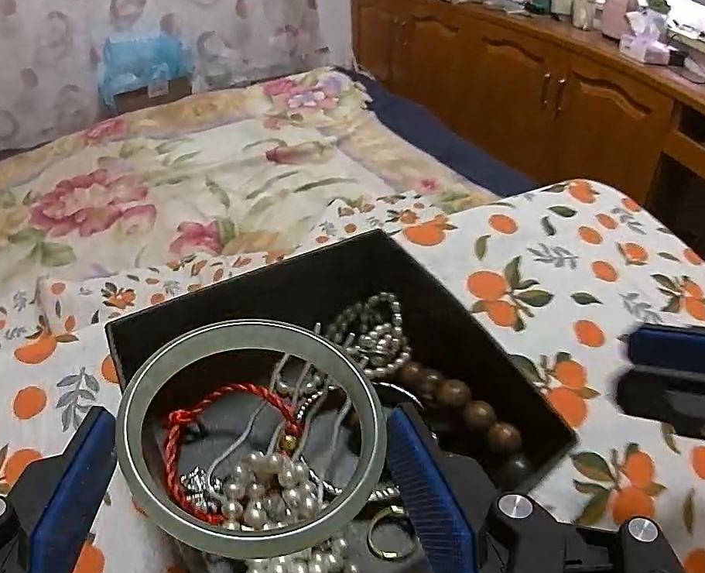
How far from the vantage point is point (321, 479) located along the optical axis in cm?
17.2

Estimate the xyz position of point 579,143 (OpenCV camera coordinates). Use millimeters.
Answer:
(707, -421, 1289)

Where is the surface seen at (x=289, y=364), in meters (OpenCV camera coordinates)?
(-0.027, 0.034, 0.205)

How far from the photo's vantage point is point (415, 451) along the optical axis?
102 millimetres

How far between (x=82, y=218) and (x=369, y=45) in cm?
167.2

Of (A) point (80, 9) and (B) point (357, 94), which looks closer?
(B) point (357, 94)

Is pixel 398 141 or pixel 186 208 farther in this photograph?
pixel 398 141

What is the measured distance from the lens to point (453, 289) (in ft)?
0.905

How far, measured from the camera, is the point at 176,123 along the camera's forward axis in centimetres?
110.8

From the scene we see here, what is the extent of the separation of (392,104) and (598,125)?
0.617 metres

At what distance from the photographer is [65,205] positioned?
0.842 m

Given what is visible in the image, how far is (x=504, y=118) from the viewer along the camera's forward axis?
1.518 meters

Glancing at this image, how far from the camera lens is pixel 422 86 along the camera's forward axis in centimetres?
181.8

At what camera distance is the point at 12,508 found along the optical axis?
0.200ft

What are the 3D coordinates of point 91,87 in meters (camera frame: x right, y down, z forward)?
(-1.012, -0.821, 1.584)

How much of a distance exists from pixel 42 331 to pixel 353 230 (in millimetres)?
489

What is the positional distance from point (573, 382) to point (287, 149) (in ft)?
2.912

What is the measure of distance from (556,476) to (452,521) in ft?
0.475

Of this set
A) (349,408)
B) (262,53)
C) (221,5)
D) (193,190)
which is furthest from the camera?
(262,53)

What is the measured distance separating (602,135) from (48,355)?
1421 mm

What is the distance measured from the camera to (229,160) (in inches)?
38.49

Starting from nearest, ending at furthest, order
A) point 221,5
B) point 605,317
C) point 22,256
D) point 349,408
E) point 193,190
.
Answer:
point 349,408 → point 605,317 → point 22,256 → point 193,190 → point 221,5

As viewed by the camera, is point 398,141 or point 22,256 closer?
point 22,256
